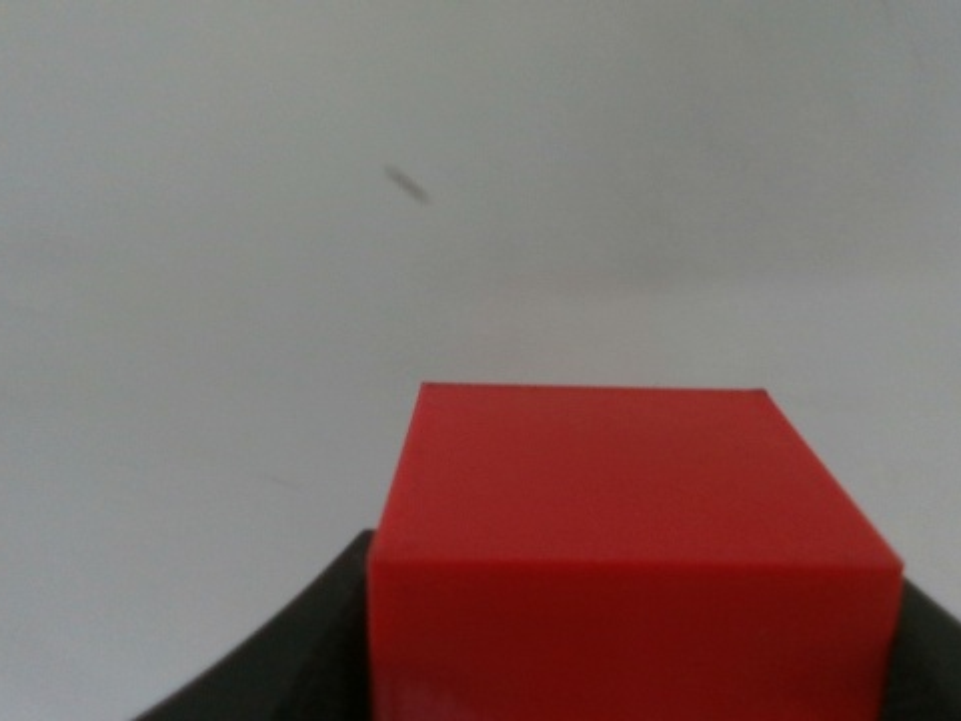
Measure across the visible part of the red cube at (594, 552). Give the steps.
Physical size ~ 5.5 cm
Endpoints: (371, 552), (891, 552)
Size in pixels = 891 - 371 = 520 px
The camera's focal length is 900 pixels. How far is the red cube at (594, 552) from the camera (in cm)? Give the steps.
Distance from the camera = focal length * physical size / size in pixels = 900 * 5.5 / 520 = 9.5 cm
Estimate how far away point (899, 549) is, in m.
0.217
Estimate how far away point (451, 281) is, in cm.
19.9
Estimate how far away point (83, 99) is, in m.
0.187
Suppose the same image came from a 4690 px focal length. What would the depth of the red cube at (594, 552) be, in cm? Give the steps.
Distance from the camera = focal length * physical size / size in pixels = 4690 * 5.5 / 520 = 49.6 cm
